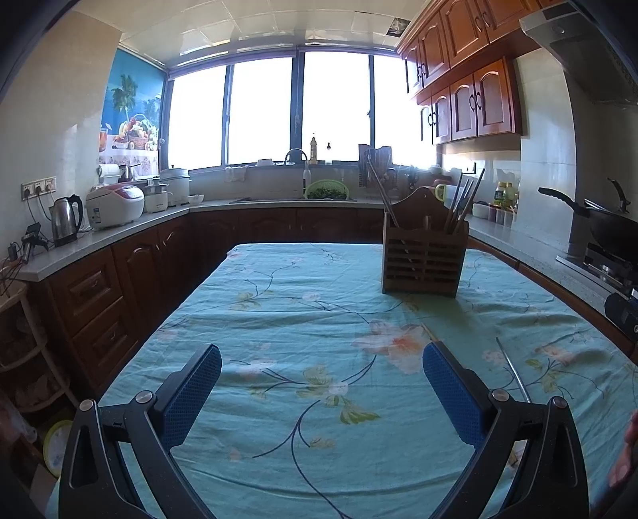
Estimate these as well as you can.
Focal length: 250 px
Operator: The metal chopstick at [514, 370] — depth? A rough figure will do.
Robot: approximately 22 cm
Operator: The point at [164, 359] — depth? A rough figure will do.
Robot: approximately 26 cm
Operator: The green basket at [327, 190] — depth? A rough figure will do.
Robot: approximately 173 cm
Operator: The point at [241, 324] — depth? A rough figure will do.
Robot: approximately 34 cm
